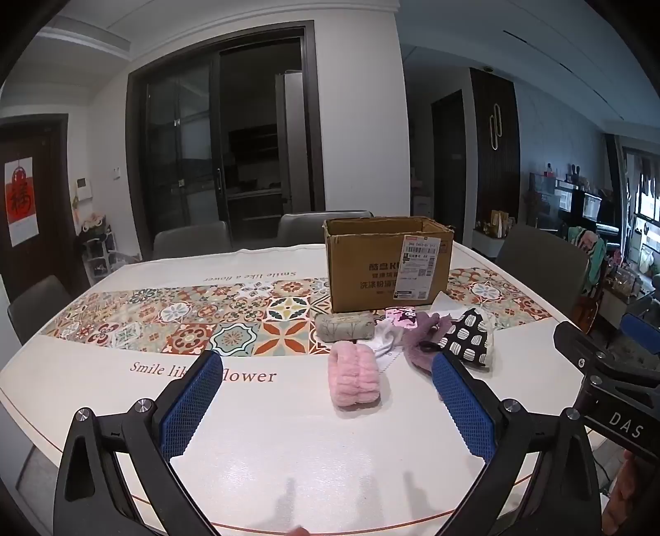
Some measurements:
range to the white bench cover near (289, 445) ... 23.0 cm
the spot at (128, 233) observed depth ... 161.3 cm
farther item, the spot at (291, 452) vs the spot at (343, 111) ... The spot at (343, 111)
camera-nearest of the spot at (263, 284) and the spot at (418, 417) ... The spot at (418, 417)
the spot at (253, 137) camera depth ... 318.8 cm
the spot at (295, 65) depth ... 153.8 cm
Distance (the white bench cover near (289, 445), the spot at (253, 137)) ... 387.8 cm
